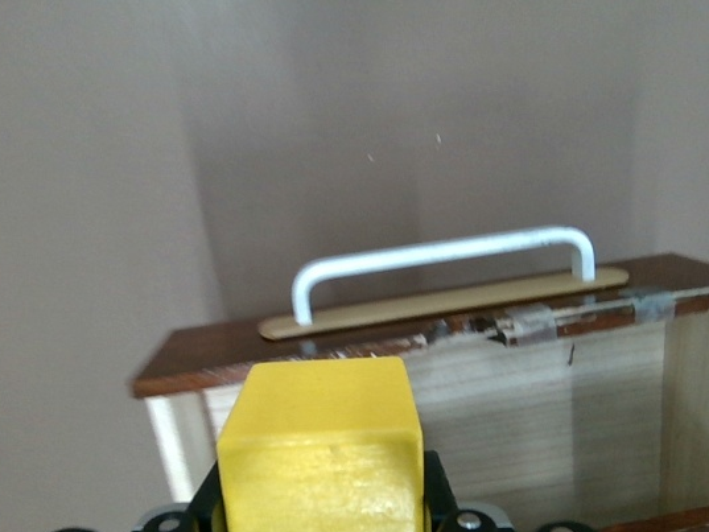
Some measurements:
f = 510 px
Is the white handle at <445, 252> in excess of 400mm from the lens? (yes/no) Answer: No.
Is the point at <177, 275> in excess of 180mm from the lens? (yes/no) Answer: Yes.
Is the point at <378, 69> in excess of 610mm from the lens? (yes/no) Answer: No.
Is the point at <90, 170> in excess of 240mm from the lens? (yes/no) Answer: Yes.
